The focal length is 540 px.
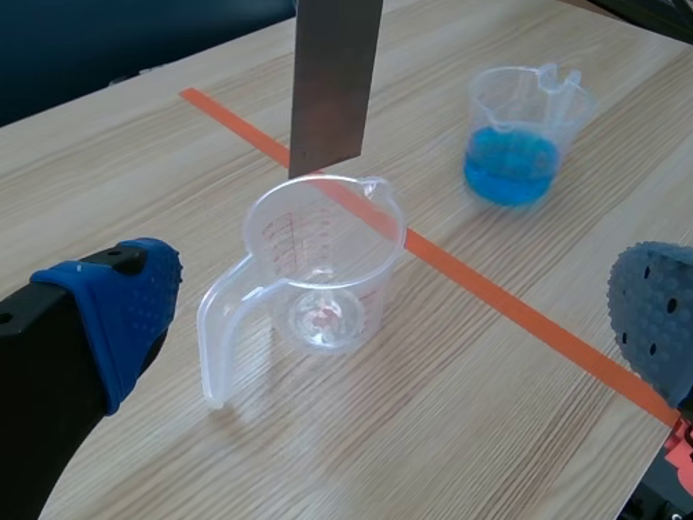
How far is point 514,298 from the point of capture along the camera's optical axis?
392 mm

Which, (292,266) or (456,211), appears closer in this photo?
(292,266)

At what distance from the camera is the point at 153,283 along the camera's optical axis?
0.334 feet

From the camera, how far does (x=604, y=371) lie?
0.350 metres

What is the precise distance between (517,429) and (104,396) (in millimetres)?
282

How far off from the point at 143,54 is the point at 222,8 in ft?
0.397

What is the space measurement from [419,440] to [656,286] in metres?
0.241

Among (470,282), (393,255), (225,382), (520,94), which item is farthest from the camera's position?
(520,94)

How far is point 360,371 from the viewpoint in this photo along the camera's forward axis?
346mm

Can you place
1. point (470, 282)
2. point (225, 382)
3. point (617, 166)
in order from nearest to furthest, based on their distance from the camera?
point (225, 382)
point (470, 282)
point (617, 166)

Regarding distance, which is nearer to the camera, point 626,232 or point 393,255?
point 393,255

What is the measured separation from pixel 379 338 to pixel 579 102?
25.8cm

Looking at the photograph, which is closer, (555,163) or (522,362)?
(522,362)

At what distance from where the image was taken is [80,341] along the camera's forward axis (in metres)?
0.085

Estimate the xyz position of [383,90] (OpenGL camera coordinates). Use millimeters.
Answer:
(41, 186, -598)

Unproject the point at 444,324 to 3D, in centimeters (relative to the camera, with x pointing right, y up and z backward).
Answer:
(6.8, -4.5, -37.5)

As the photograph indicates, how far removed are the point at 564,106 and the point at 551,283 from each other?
6.14 inches

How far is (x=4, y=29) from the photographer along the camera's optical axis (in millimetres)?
584

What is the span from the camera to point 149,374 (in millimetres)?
342

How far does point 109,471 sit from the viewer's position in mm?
299

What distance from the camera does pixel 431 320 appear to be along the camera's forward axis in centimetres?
37.7

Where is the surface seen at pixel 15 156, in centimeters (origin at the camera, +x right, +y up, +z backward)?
(-30.9, 9.7, -50.2)

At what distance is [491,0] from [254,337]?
0.653 meters
